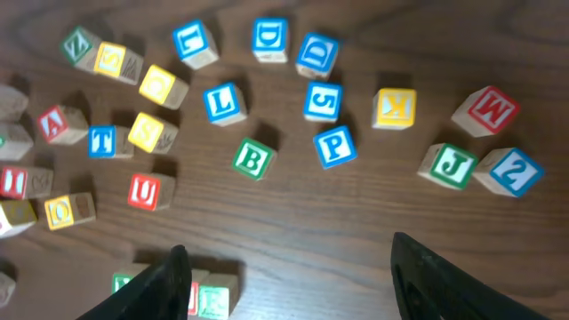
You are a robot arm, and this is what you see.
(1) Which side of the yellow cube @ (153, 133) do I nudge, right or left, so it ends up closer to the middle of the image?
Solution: left
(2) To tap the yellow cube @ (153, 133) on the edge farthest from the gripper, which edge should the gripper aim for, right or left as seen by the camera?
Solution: left
